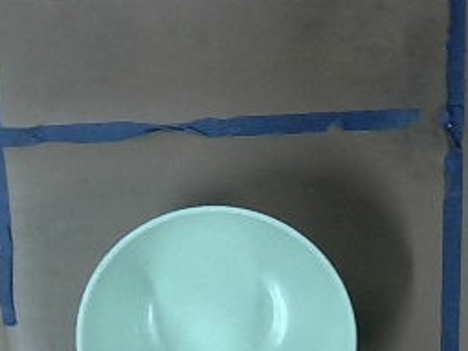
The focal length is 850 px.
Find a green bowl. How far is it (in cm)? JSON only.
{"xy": [215, 329], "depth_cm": 45.4}
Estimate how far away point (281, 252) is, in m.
0.425
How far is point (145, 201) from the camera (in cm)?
44.5
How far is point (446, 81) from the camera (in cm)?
42.5
